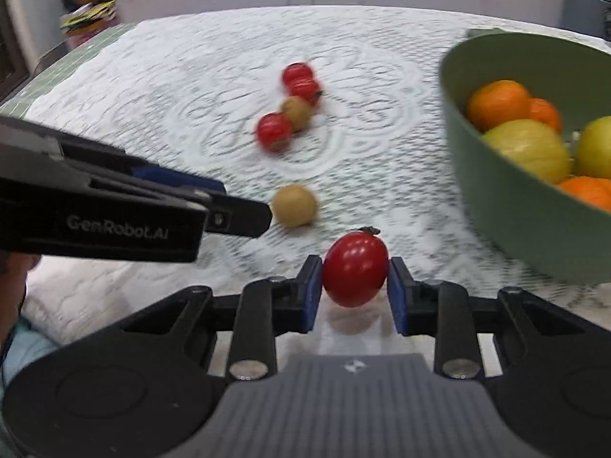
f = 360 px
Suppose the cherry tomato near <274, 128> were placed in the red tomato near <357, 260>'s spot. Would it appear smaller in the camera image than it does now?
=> no
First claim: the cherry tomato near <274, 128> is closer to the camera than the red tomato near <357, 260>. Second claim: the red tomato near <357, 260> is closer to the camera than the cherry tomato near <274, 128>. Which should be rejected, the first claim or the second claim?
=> the first claim
